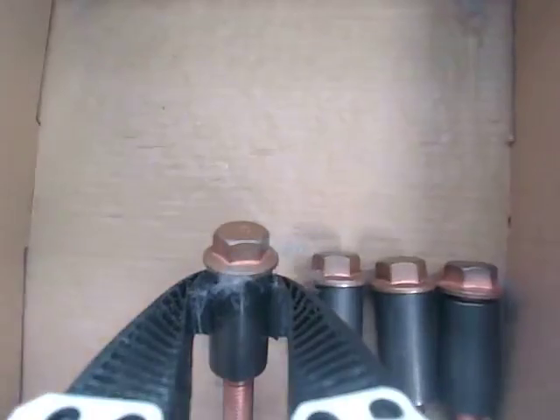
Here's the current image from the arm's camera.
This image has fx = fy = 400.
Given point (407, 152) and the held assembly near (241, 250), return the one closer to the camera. held assembly near (241, 250)
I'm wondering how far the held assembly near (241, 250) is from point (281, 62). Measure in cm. 8.1
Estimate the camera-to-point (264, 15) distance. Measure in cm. 15.6
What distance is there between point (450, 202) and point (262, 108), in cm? 7.8
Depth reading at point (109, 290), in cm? 16.1
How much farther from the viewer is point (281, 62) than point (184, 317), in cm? 5.2
